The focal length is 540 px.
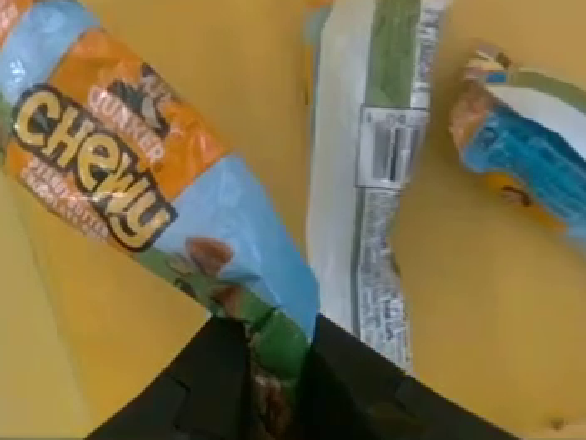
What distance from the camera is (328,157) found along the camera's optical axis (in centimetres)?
10.9

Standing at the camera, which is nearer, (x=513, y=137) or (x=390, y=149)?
(x=390, y=149)

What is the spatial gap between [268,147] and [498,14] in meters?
0.069

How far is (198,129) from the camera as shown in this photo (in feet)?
0.277

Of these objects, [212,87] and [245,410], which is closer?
[245,410]

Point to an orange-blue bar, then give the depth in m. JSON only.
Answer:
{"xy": [124, 179], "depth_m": 0.078}

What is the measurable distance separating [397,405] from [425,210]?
100 mm

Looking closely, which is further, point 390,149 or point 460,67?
point 460,67

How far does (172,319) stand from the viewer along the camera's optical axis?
163 millimetres

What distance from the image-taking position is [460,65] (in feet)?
0.504

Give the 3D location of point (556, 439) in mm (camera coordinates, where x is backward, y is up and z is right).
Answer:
(-171, -66, 79)

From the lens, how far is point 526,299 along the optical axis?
16.8 centimetres

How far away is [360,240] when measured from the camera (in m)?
0.111

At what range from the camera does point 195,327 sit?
0.164 meters

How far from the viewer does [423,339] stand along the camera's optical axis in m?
0.168

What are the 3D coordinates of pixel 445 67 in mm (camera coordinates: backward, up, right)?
(-153, 41, 40)

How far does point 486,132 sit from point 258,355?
0.271 feet
